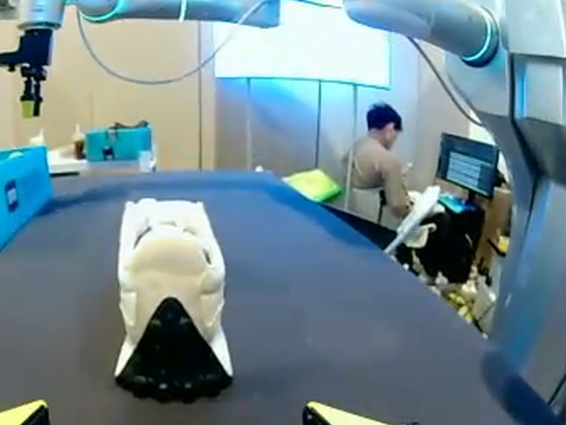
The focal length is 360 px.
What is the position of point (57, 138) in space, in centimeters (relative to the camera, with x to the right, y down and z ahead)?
(-163.1, -62.8, 225.5)

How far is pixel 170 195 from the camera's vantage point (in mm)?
816

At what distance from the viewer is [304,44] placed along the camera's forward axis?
1.903 m

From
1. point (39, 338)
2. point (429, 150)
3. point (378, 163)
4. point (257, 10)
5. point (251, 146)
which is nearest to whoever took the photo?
point (39, 338)

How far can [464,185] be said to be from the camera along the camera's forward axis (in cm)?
241.3

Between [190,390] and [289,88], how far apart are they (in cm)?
229.0

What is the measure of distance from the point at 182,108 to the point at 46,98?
106.5cm

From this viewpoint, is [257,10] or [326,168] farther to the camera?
[326,168]

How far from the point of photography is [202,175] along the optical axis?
3.535ft

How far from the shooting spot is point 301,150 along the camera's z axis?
243.0 cm

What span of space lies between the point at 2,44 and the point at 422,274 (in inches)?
139.73

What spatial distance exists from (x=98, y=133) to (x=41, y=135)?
0.458 m

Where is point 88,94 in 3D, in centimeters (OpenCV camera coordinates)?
(-133.6, -91.9, 221.7)

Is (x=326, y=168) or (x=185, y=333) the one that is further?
(x=326, y=168)

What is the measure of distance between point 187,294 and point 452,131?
2.915 metres

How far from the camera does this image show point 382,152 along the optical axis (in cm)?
197.3

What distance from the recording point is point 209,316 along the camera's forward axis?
0.768 feet

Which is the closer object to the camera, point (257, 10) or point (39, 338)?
point (39, 338)

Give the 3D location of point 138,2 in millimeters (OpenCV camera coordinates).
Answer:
(-273, -483, 647)

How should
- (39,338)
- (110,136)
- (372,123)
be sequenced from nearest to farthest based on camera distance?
(39,338), (110,136), (372,123)

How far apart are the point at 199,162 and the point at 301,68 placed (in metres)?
1.004

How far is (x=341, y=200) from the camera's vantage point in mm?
2210

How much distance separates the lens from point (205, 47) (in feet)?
7.346
